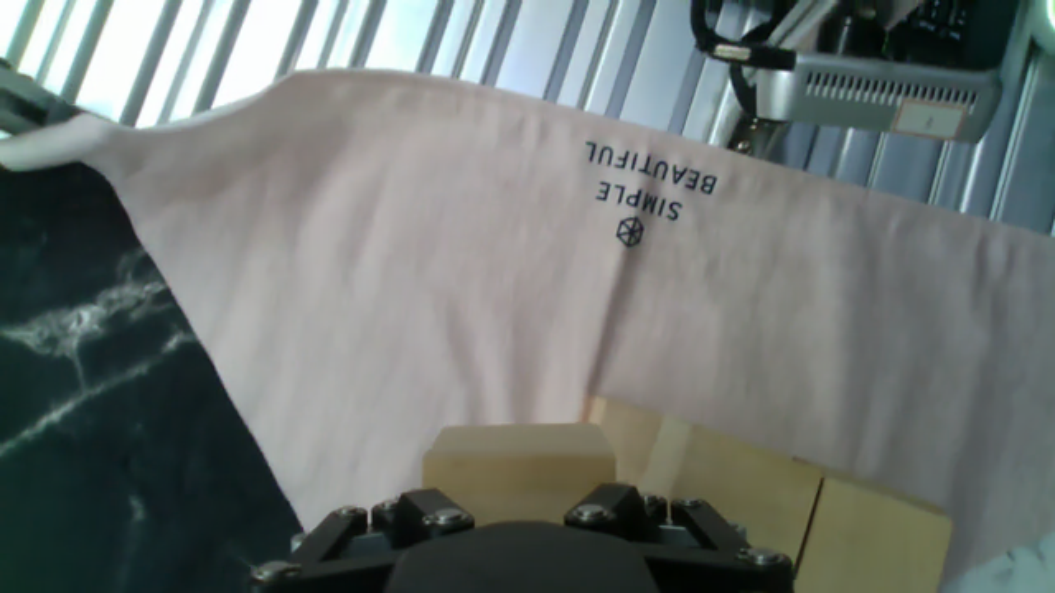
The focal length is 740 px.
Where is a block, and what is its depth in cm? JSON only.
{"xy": [877, 541], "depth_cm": 32.6}
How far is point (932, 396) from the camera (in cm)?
44.7
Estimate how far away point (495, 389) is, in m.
0.443
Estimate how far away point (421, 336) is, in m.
0.445
